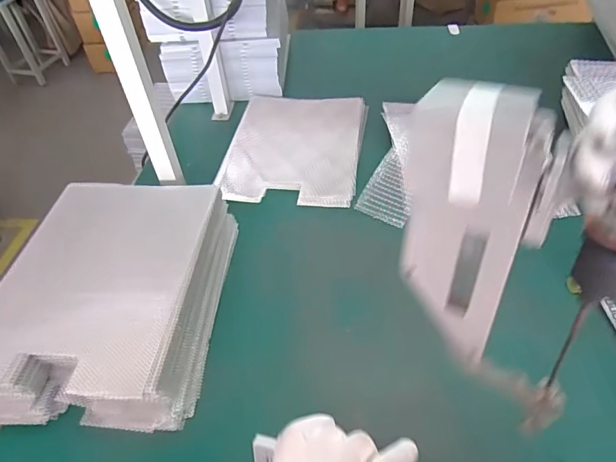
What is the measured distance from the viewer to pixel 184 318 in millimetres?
542

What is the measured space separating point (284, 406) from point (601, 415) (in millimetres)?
454

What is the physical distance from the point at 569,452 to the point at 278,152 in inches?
26.15

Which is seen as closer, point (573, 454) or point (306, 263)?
point (573, 454)

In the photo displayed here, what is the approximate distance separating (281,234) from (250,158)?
0.170 meters

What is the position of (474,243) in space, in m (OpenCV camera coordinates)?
(0.101, 0.007, 0.268)

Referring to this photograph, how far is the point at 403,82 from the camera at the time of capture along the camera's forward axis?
136.2cm

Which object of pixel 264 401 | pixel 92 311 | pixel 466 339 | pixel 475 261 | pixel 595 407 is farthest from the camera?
pixel 264 401

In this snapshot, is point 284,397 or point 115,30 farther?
point 284,397

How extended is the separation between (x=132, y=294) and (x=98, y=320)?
59 millimetres

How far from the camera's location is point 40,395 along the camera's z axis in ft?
1.715

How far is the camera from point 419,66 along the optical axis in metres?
1.314

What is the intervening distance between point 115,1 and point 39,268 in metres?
0.361

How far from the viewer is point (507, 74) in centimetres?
120.4

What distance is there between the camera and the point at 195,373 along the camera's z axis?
55.7 cm

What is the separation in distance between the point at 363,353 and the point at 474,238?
0.539 meters

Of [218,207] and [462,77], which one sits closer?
[218,207]

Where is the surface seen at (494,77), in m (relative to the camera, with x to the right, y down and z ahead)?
(0.517, -0.427, 1.221)

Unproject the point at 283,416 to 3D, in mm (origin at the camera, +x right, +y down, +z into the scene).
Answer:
(-41, 310, 737)

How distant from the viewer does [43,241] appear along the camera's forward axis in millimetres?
618

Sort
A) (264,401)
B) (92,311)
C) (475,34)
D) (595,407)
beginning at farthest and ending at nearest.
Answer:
1. (475,34)
2. (264,401)
3. (92,311)
4. (595,407)

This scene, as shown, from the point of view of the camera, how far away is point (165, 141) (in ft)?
2.209

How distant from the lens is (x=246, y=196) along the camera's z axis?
2.596 ft
